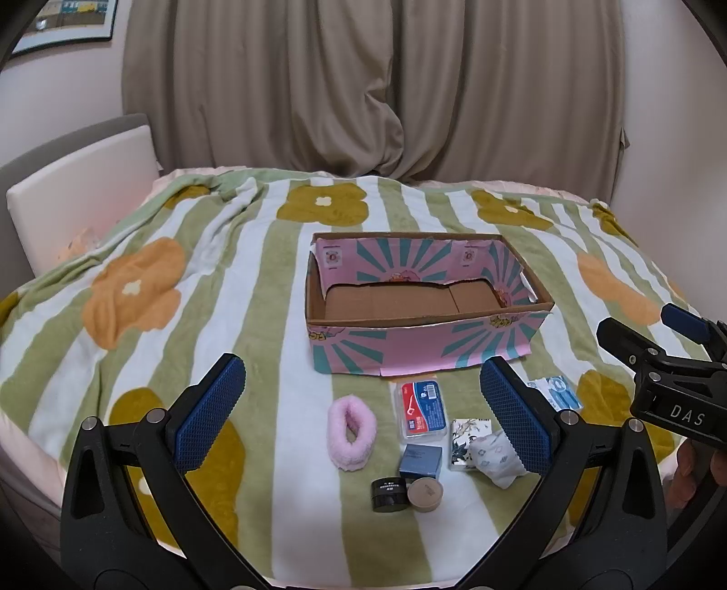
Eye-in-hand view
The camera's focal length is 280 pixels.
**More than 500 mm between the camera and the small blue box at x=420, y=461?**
No

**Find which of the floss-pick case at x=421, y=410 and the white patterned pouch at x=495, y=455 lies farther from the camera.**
The floss-pick case

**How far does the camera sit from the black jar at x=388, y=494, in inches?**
Roughly 8 in

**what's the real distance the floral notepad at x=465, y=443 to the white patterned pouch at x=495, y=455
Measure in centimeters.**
Roughly 6 cm

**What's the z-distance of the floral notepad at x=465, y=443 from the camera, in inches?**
Roughly 10 in

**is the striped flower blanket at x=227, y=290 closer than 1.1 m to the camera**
Yes

